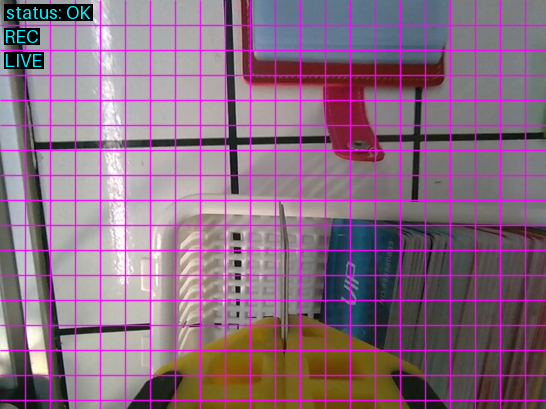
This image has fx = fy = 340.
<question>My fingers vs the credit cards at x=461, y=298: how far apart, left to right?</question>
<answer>Roughly 0.074 meters right for the credit cards at x=461, y=298.</answer>
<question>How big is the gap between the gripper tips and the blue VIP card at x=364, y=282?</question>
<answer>Looks like 0.067 meters.</answer>
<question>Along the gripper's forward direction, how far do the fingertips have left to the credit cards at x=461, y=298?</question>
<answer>Roughly 0.038 meters.</answer>
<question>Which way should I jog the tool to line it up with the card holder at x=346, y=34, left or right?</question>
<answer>For the card holder at x=346, y=34, it's right.</answer>
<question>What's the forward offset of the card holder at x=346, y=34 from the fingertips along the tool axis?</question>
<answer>Roughly 0.114 meters ahead of the tips.</answer>
